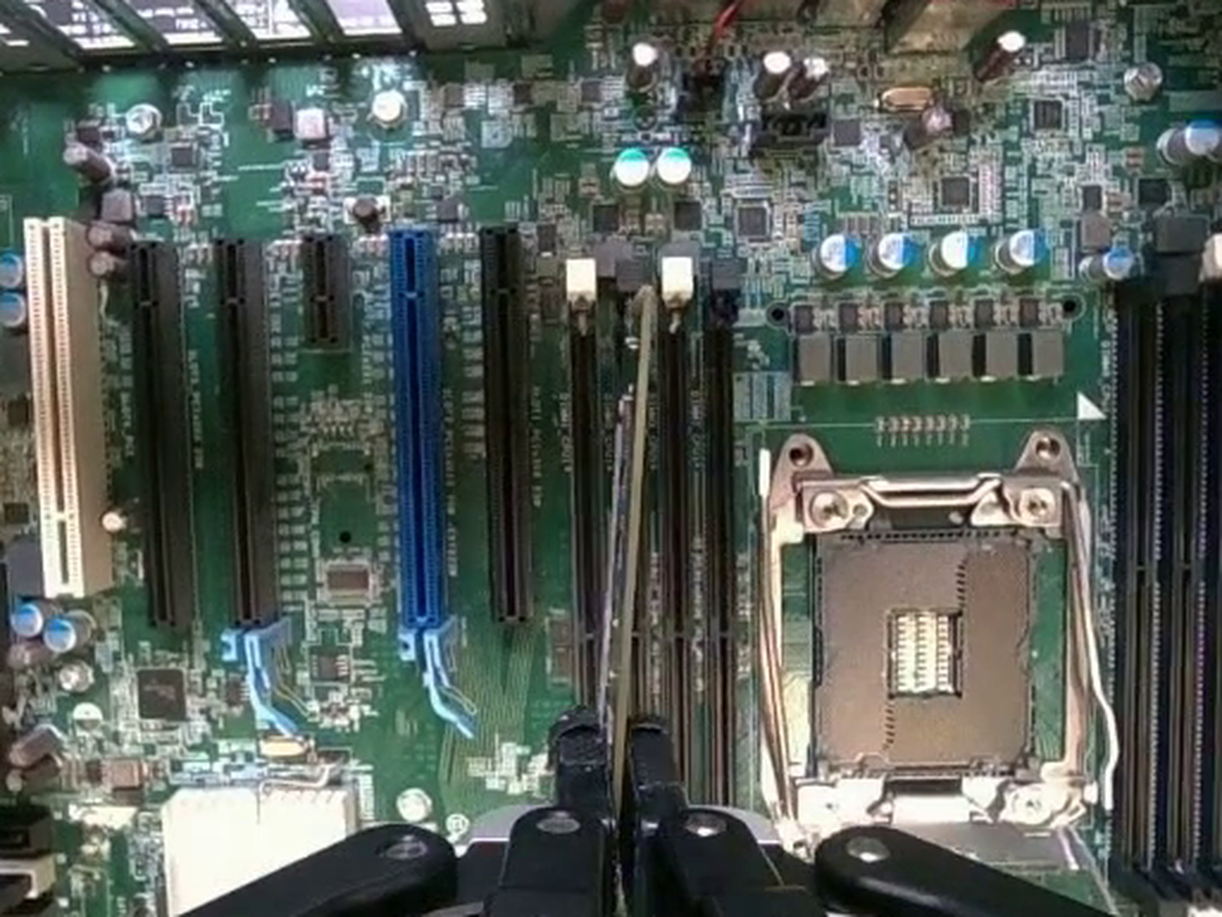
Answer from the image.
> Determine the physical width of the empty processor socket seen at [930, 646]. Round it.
approx. 5 cm
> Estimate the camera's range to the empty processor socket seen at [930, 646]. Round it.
approx. 22 cm
